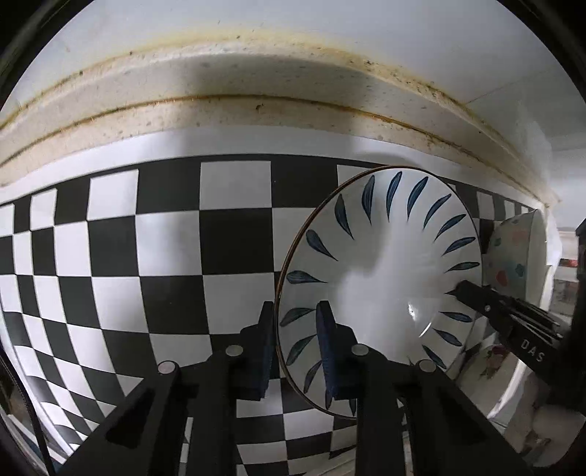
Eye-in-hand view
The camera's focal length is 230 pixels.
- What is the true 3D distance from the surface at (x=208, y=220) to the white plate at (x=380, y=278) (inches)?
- 4.5 inches
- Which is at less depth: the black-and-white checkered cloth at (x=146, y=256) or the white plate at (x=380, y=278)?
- the black-and-white checkered cloth
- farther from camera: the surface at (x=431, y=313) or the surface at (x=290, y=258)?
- the surface at (x=431, y=313)
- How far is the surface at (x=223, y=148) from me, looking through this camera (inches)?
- 4.8 inches
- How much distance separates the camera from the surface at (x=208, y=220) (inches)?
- 4.8 inches
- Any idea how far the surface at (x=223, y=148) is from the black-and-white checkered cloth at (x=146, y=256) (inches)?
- 3.2 inches
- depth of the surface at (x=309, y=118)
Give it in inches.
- 5.2 inches
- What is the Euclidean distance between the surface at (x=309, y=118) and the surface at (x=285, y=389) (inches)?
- 7.5 inches
